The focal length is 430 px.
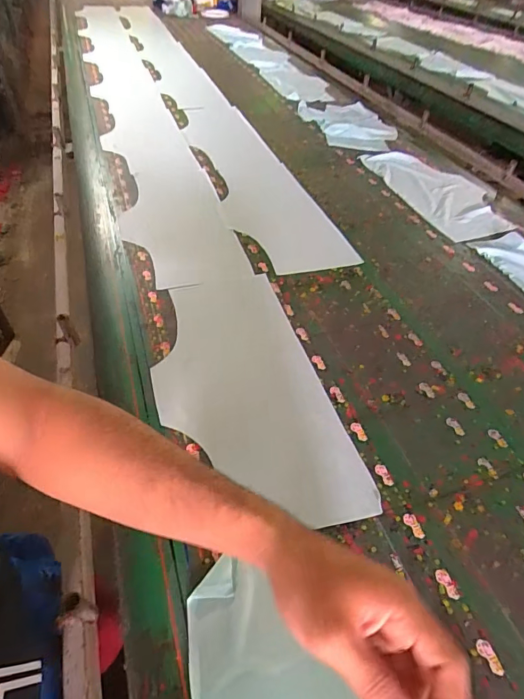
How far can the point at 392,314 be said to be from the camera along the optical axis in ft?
2.863

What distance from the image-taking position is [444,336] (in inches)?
32.95

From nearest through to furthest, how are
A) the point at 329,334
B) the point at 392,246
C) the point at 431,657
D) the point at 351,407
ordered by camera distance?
the point at 431,657 → the point at 351,407 → the point at 329,334 → the point at 392,246

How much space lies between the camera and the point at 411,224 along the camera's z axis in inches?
45.72

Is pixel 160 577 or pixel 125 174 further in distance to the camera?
pixel 125 174

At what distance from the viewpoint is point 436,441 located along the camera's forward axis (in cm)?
66.2

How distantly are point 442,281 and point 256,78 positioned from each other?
184.1 cm

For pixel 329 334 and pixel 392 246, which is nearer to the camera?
pixel 329 334

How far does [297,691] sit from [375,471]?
287 millimetres

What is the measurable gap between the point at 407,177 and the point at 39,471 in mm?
1380

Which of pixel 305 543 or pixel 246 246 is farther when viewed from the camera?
pixel 246 246

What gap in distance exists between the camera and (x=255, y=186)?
1307 mm

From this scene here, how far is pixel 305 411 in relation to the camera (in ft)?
2.202

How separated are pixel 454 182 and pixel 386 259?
58.9 cm

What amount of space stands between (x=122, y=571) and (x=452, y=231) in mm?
1110

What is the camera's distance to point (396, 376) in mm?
752

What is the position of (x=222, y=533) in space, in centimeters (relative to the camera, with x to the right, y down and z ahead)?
(-2.9, 13.4, 31.0)

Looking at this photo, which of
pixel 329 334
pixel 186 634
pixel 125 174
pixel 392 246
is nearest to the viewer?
pixel 186 634

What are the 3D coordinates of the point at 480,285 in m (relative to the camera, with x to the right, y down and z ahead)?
(0.499, -0.146, 0.976)

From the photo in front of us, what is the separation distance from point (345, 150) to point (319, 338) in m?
1.031

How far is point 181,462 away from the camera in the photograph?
0.337 m

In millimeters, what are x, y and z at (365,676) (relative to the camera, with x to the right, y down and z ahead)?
(59, 187, 242)

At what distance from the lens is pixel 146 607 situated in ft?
1.615
